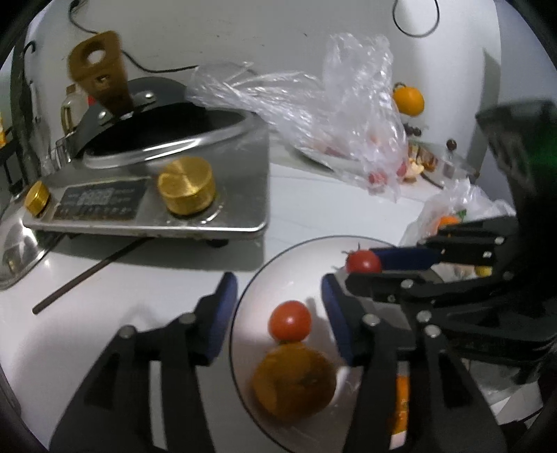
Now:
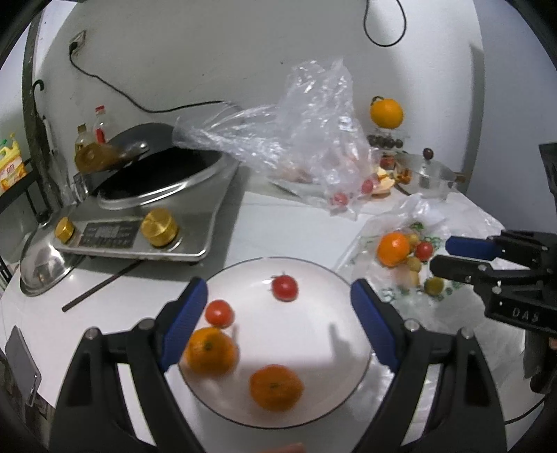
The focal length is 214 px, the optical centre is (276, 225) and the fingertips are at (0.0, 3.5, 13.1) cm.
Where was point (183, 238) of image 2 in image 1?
[225, 204]
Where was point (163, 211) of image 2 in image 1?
[196, 160]
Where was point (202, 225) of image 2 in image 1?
[252, 187]
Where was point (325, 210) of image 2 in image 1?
[363, 188]
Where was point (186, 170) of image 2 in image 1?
[196, 129]
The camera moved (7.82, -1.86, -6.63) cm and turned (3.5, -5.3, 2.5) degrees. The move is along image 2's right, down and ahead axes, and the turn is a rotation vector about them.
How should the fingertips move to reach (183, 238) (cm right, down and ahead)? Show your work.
Match in image 1: (225, 204)
Lens distortion: too large to triangulate
Depth ≈ 21.4 cm
Right of the camera ≈ -10.0 cm
Down from the camera ≈ 1.4 cm
From the fingertips = (right, down, depth) − fingertips = (-10.0, 1.4, 21.4) − (0.0, 3.5, 13.1) = (-10.0, -2.1, 8.3) cm
Between the fingers? no
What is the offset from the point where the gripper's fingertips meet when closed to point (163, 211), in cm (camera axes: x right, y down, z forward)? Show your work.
Match in image 1: (196, 160)
Lens distortion: too large to triangulate
Depth ≈ 20.7 cm
Right of the camera ≈ -12.3 cm
Down from the camera ≈ -1.5 cm
From the fingertips = (right, down, depth) − fingertips = (-12.3, -1.5, 20.7) − (0.0, 3.5, 13.1) = (-12.3, -5.0, 7.6) cm
Between the fingers? no
